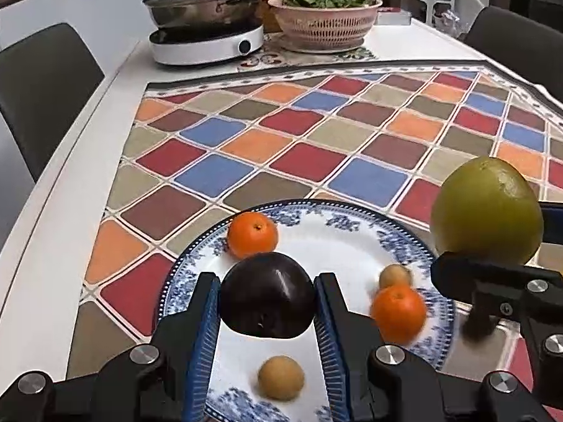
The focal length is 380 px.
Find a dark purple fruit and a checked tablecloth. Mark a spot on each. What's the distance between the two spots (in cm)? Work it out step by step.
Dark purple fruit: pixel (268, 303), depth ≈ 10.6 cm
Checked tablecloth: pixel (333, 138), depth ≈ 47.2 cm
Offset across the image ≈ 12.6 cm
Depth offset = 47.2 − 10.6 = 36.6 cm
Total distance = √(offset across the image² + depth offset²) = √(12.6² + 36.6²) = 38.7 cm
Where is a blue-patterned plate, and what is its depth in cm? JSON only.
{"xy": [401, 247], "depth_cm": 30.0}
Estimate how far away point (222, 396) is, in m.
0.21
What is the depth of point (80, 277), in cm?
30.8
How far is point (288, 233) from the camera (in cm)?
33.2
